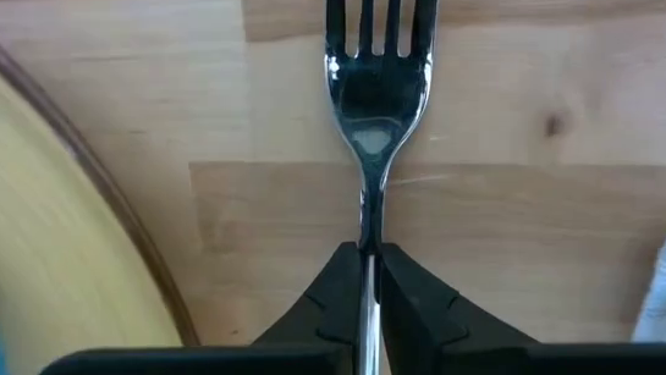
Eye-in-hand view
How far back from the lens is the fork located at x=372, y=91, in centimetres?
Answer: 9.7
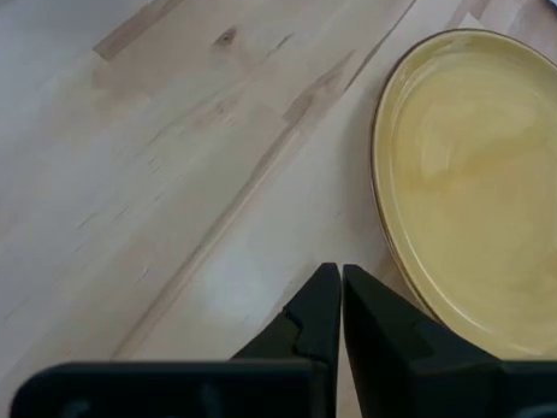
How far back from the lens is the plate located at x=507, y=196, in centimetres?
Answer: 30.9
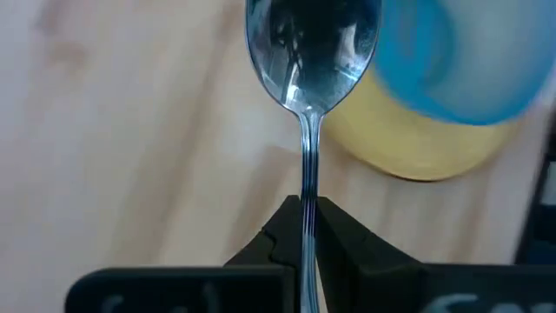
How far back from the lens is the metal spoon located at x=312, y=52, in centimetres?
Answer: 9.2
